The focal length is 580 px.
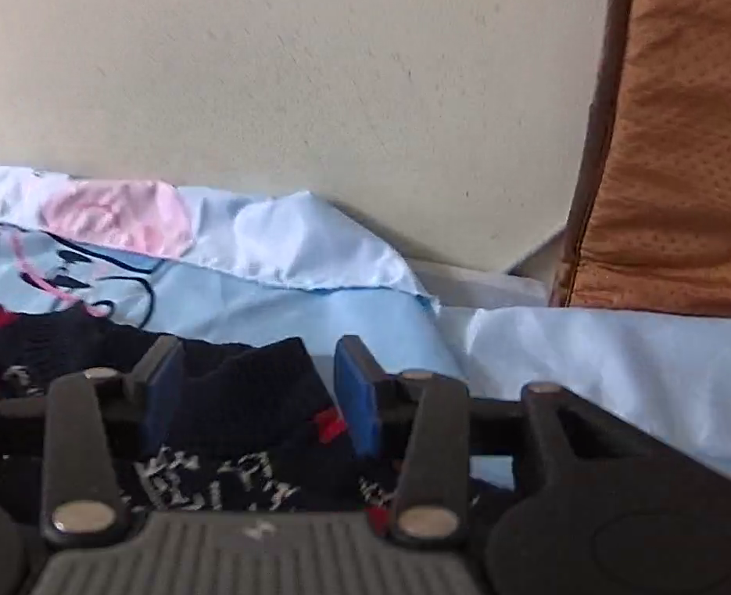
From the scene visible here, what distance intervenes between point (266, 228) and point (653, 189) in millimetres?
210

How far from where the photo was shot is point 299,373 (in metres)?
0.24

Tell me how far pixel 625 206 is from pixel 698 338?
0.229 ft

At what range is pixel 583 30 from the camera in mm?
214

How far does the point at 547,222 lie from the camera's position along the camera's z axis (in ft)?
0.95

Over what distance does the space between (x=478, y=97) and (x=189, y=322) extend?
18.5 cm

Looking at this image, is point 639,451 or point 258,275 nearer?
point 639,451

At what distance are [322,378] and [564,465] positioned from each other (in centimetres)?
19.5

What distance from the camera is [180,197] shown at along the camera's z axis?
0.36 meters

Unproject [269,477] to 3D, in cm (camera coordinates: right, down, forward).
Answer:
(-3.3, 6.6, 20.5)

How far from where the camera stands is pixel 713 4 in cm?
16.9

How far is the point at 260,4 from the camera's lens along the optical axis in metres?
0.25

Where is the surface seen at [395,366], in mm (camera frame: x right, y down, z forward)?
(14, 31, 257)

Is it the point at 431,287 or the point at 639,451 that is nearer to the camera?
the point at 639,451

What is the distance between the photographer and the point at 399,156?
29.2 cm

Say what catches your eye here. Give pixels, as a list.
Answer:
- sweater (191, 477)

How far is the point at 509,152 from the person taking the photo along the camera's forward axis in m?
0.27

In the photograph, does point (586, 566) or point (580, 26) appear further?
point (580, 26)
